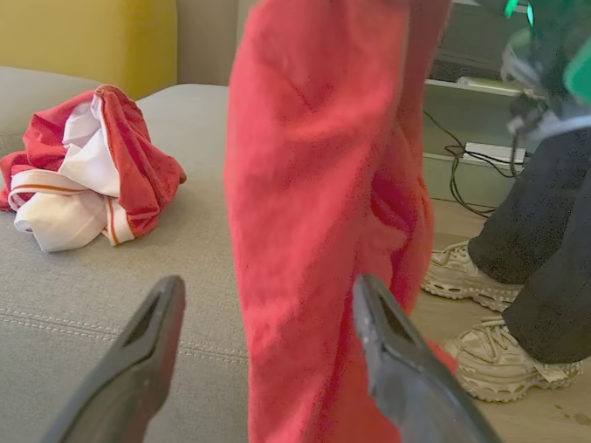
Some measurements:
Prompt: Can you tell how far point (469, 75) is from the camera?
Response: About 57.1 in

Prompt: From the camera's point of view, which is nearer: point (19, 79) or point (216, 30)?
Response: Point (19, 79)

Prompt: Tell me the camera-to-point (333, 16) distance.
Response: About 6.1 in

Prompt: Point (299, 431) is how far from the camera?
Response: About 6.8 in

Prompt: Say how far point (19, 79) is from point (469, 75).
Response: About 52.1 in

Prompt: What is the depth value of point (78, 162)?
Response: About 16.0 in

